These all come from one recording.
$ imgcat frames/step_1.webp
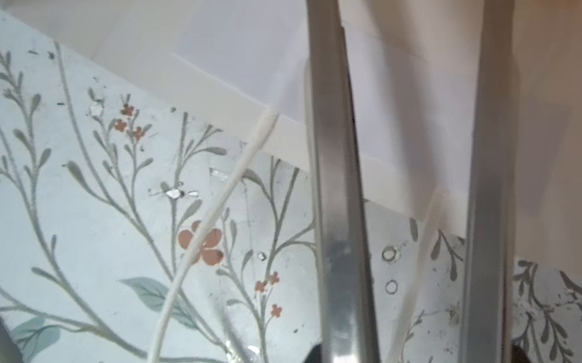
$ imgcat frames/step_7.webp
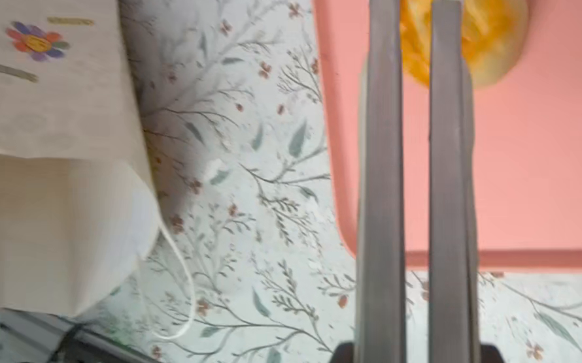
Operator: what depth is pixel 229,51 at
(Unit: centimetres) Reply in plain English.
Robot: Pixel 229,51 appears at a camera distance of 40.9 centimetres.
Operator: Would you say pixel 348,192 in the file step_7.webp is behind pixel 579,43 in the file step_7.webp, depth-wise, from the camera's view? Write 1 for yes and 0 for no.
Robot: 1
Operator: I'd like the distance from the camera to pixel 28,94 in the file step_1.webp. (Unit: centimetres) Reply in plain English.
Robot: Pixel 28,94 in the file step_1.webp lies at roughly 19.0 centimetres from the camera.
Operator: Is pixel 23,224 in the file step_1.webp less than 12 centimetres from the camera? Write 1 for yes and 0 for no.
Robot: 0
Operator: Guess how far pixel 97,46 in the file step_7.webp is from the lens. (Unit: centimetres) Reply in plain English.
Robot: The distance from the camera to pixel 97,46 in the file step_7.webp is 44.9 centimetres.
